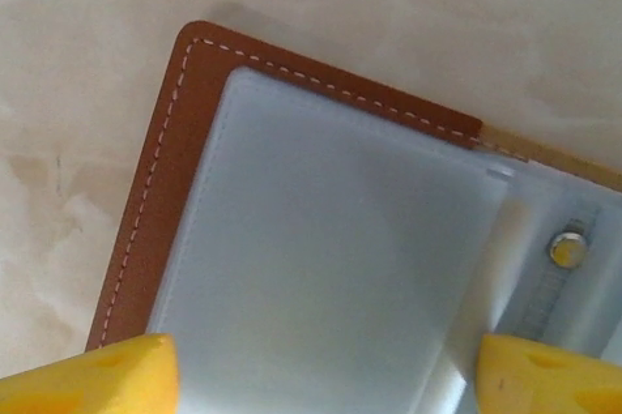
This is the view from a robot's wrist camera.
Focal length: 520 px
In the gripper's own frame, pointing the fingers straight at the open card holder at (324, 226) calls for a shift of 0.1 cm left and 2.3 cm up.
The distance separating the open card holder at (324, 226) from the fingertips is 1 inch.
